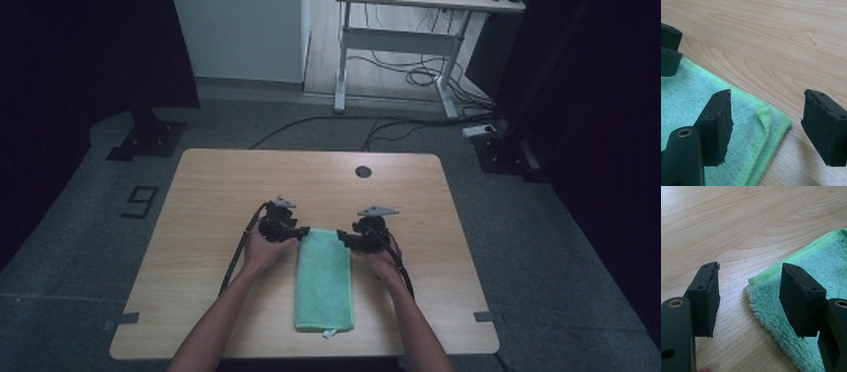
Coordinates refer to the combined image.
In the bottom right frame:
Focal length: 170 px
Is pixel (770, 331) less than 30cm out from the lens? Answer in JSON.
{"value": true}
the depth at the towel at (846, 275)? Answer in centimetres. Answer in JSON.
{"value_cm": 14.0}
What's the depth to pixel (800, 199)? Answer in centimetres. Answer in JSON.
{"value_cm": 19.3}
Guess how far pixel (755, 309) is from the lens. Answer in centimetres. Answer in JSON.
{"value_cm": 11.0}
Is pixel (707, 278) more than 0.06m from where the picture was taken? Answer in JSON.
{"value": true}
